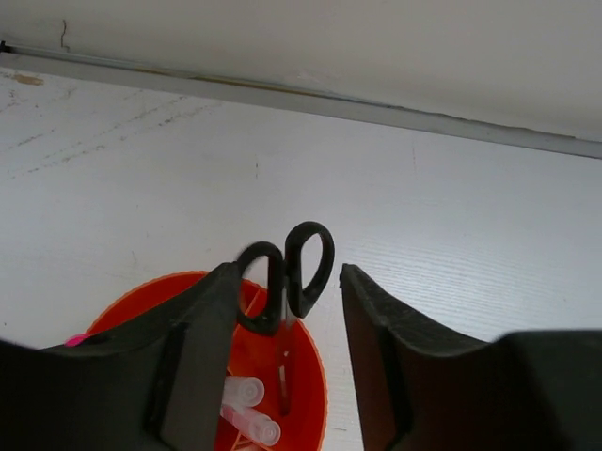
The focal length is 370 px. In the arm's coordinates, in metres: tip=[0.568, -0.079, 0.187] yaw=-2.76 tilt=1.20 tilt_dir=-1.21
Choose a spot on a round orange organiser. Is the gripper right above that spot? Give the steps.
Round orange organiser: pixel (254, 351)
Going straight down, the gripper lands at: (286, 310)
Error right in the image ≈ -0.021 m
Error up in the image ≈ -0.033 m
Image right, in the arm's axes = (cos(yaw), sin(yaw)) = (cos(-2.76), sin(-2.76)) = (-0.928, -0.372)
Image up, in the arm's axes = (-sin(yaw), cos(yaw)) = (0.372, -0.928)
Move = error right * image right + error up * image up = -0.021 * (-0.928, -0.372) + (-0.033) * (0.372, -0.928) = (0.007, 0.038) m
New position = tip + move = (0.568, -0.079) + (0.007, 0.038) = (0.575, -0.041) m
Length of the move = sqrt(0.007^2 + 0.038^2) = 0.039 m
Lined up (within 0.02 m)? 0.039 >= 0.02, so no
